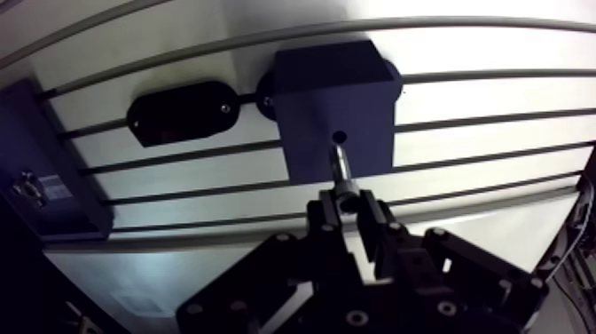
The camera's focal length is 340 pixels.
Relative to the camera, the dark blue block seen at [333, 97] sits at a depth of 19.7 cm.
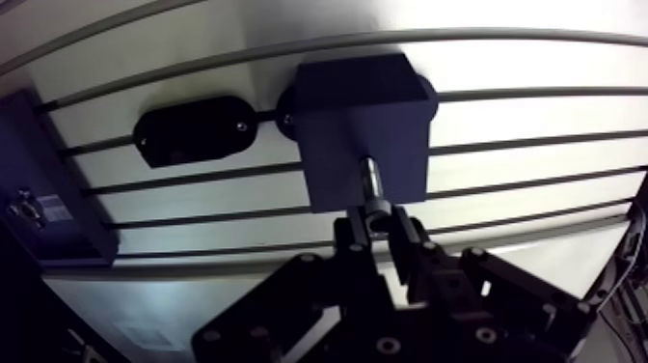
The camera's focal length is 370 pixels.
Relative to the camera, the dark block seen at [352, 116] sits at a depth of 19.2 cm.
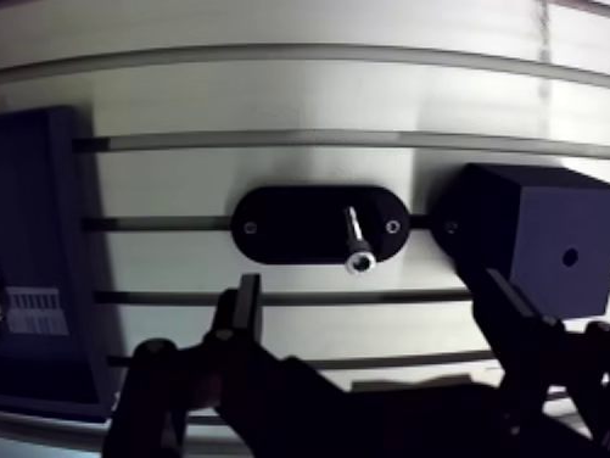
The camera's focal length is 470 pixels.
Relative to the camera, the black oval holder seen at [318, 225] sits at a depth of 26.4 cm.
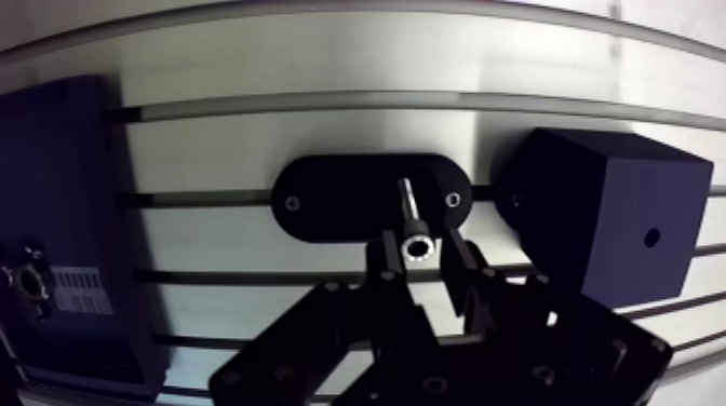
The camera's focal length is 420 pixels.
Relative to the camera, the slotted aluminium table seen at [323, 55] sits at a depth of 19.4 cm.
